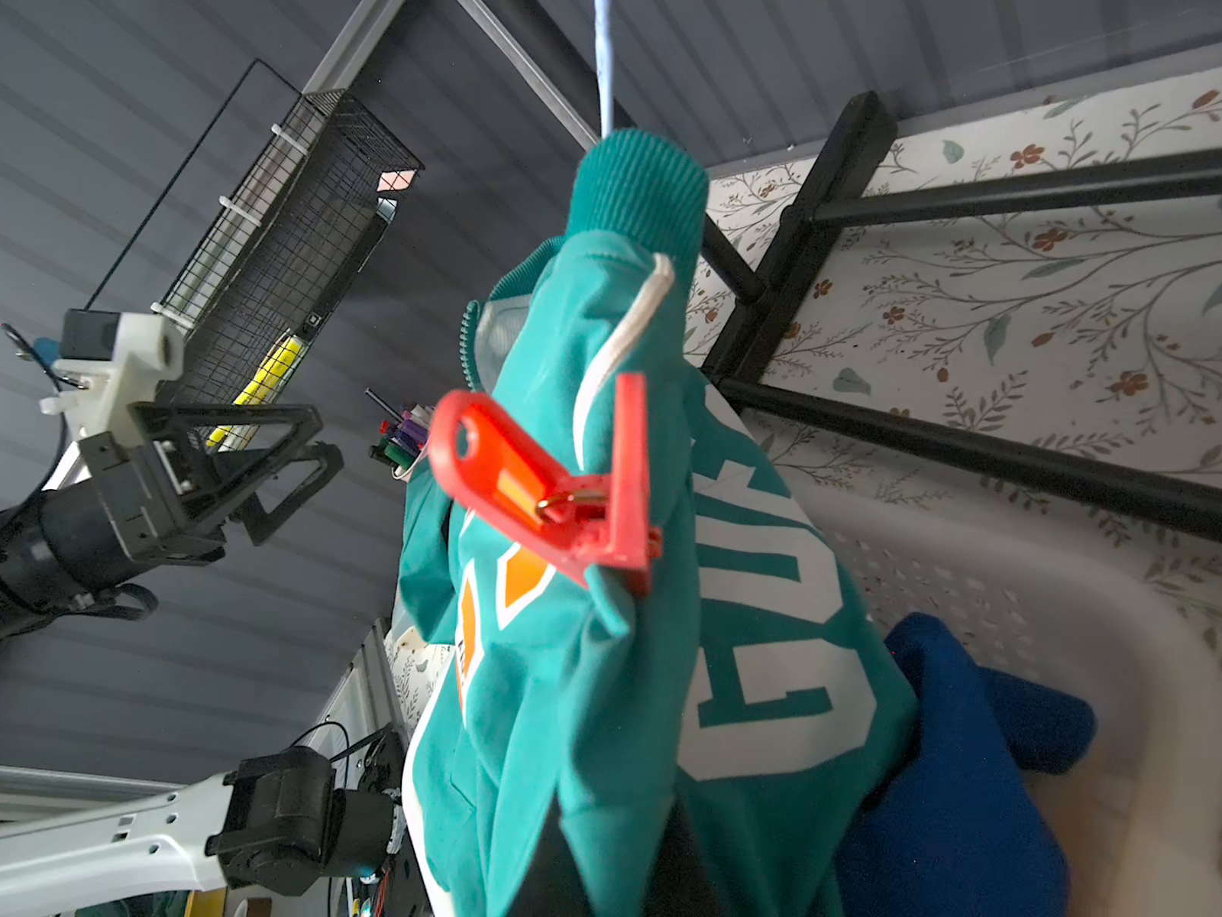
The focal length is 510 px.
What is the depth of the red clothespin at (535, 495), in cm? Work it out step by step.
Actual span: about 2.7 cm
Opposite edges: (460, 503), (649, 483)
Apparent span = sqrt((649 - 460)^2 + (503 - 483)^2) = 190 px
Depth = focal length * actual span / apparent span = 510 * 2.7 / 190 = 7.2 cm
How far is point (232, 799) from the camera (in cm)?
41.3
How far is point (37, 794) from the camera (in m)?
0.580
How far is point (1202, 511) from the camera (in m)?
0.194
